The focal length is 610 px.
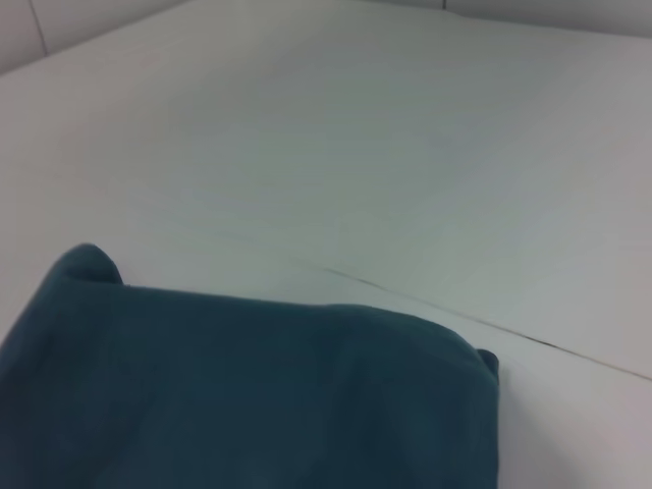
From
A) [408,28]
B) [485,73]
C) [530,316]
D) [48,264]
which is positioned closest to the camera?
[530,316]

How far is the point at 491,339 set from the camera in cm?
35.8

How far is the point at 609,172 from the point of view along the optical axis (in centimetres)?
50.4

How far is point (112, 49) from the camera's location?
32.94 inches

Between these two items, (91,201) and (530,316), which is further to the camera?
(91,201)

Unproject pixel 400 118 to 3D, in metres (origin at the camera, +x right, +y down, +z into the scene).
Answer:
(0.068, -0.126, 0.610)

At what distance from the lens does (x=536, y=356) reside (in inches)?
13.61

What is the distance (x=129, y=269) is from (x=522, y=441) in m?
0.278

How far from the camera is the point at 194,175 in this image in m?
0.539

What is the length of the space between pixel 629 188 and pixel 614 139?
87mm

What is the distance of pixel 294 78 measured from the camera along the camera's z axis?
0.714 metres

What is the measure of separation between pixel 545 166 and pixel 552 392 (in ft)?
0.816

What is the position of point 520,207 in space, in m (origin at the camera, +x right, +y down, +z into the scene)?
(0.142, -0.030, 0.470)

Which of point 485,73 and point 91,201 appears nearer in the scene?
point 91,201

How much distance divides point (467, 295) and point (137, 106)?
1.467 ft

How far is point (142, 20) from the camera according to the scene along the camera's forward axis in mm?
940

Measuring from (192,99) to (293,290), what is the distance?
35.9 cm

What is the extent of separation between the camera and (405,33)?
82.5 centimetres

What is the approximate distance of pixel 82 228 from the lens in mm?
480

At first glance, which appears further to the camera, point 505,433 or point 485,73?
point 485,73

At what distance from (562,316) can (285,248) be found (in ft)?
0.623

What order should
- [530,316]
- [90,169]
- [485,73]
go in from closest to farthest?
[530,316], [90,169], [485,73]

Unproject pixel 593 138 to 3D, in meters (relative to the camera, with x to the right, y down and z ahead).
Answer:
(0.232, -0.097, 0.554)
